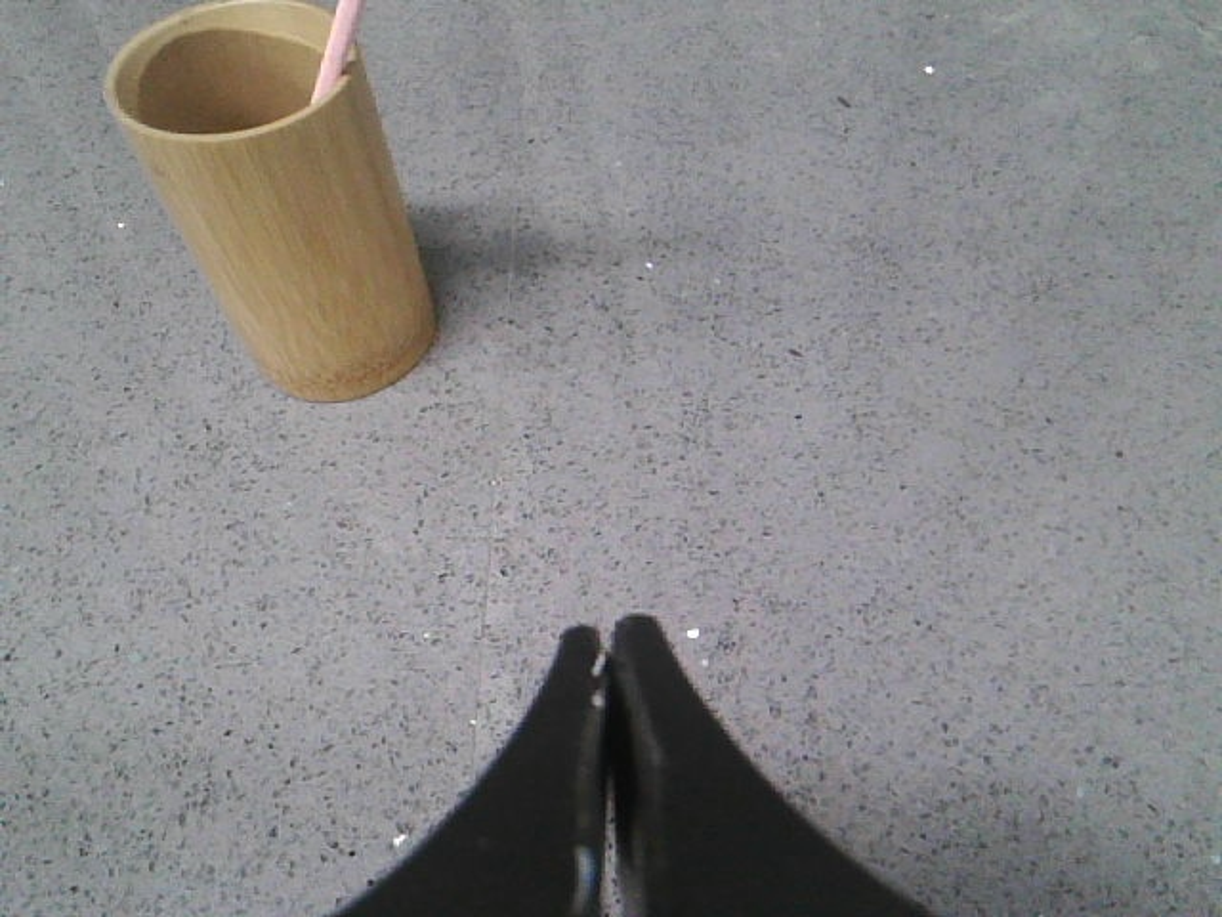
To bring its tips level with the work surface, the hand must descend 7.3 inches.
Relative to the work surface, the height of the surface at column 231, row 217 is 4.0 inches.
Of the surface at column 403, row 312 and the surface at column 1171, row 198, the surface at column 403, row 312 is higher.
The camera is 11.8 inches above the work surface.
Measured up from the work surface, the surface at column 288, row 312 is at 2.2 inches.
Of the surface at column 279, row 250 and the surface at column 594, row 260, the surface at column 594, row 260 is lower.
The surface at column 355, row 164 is 4.2 inches above the work surface.
